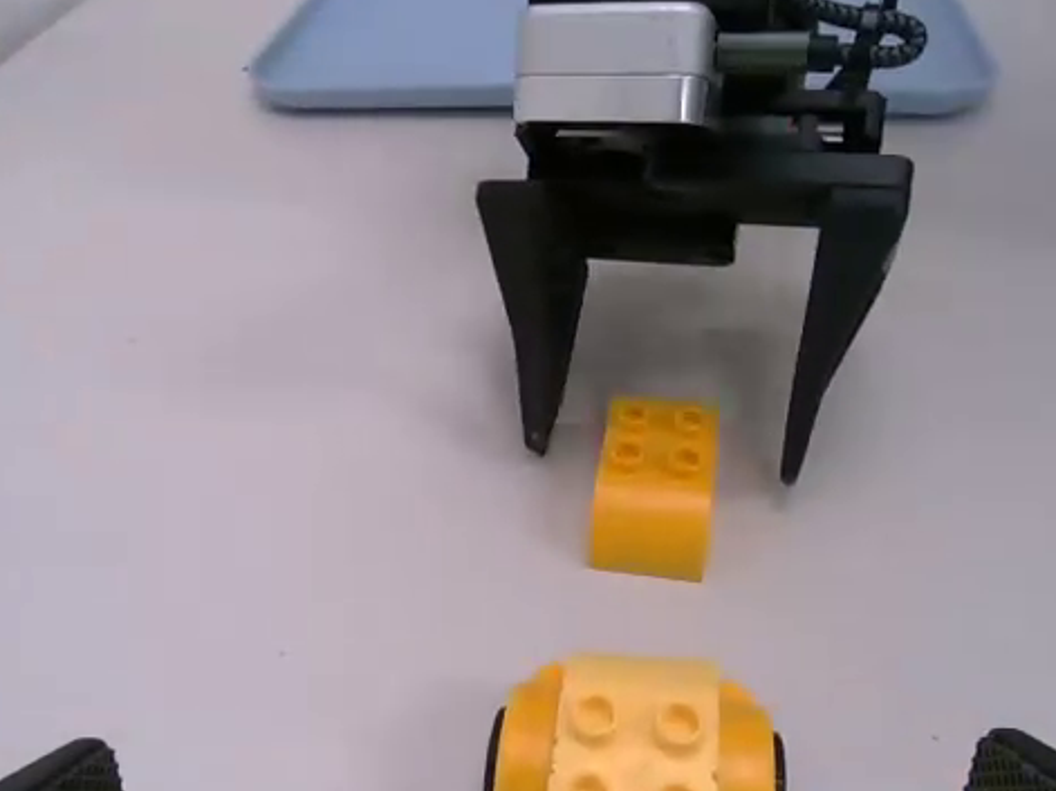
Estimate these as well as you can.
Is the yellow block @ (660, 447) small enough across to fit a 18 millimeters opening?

no

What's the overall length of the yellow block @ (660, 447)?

around 52 millimeters

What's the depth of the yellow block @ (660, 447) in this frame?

I'd estimate 247 millimeters.

